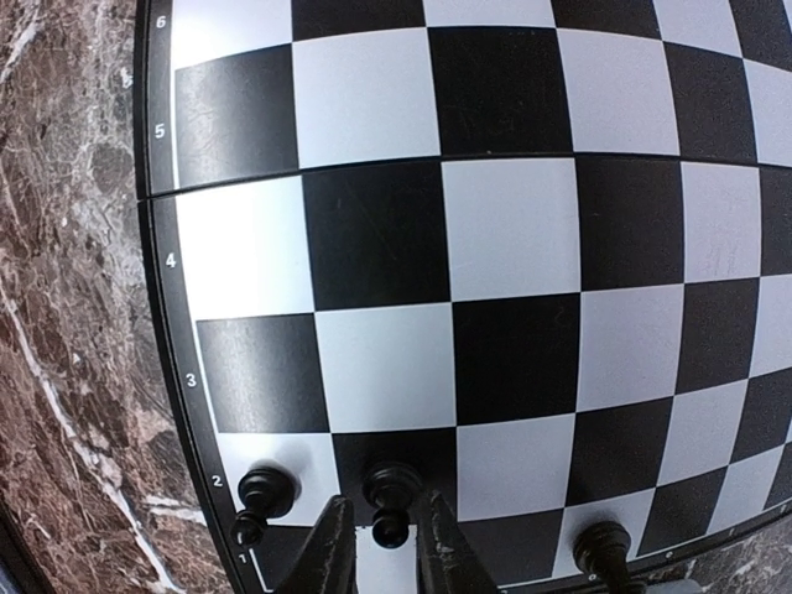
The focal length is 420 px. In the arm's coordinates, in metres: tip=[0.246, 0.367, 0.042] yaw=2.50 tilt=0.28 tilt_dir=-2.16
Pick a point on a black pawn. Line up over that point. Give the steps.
Black pawn: pixel (267, 491)
Spot straight below the gripper: (386, 513)
Gap right in the image ≈ -0.031 m
Gap up in the image ≈ 0.000 m
Image right, in the arm's axes = (cos(yaw), sin(yaw)) = (cos(2.50), sin(2.50)) = (-0.801, 0.598)
Image up, in the arm's axes = (-sin(yaw), cos(yaw)) = (-0.598, -0.801)
Move = gap right × image right + gap up × image up = -0.031 × (-0.801, 0.598) + 0.000 × (-0.598, -0.801) = (0.025, -0.019) m
Target = tip + move = (0.246, 0.367) + (0.025, -0.019) = (0.271, 0.348) m
Length of the move = √(0.025² + (-0.019)²) = 0.031 m
Lined up before moving (within 0.02 m)? 0.031 ≥ 0.02, so no
